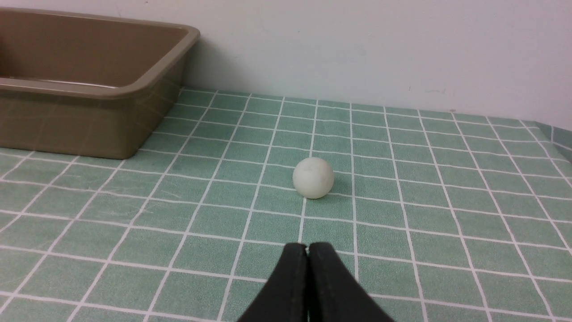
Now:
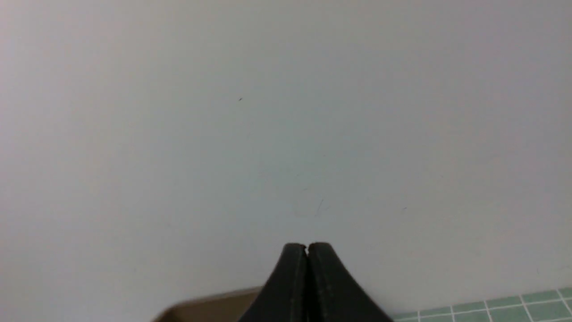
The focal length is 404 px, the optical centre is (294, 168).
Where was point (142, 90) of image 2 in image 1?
out of view
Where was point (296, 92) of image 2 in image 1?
out of view
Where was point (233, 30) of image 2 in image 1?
out of view
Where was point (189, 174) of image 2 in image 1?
out of view
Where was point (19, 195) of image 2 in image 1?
out of view
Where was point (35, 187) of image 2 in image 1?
out of view
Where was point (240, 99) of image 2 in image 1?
out of view
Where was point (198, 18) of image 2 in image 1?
out of view
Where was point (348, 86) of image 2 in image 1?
out of view
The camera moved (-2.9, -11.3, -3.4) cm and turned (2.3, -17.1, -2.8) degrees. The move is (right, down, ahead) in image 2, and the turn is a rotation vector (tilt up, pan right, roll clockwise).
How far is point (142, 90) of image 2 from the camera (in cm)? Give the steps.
In image 1: out of view, so can't triangulate
Depth by eye ≈ 37.4 cm
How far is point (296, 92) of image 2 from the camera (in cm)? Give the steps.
In image 1: out of view, so can't triangulate
Depth by eye ≈ 35.8 cm
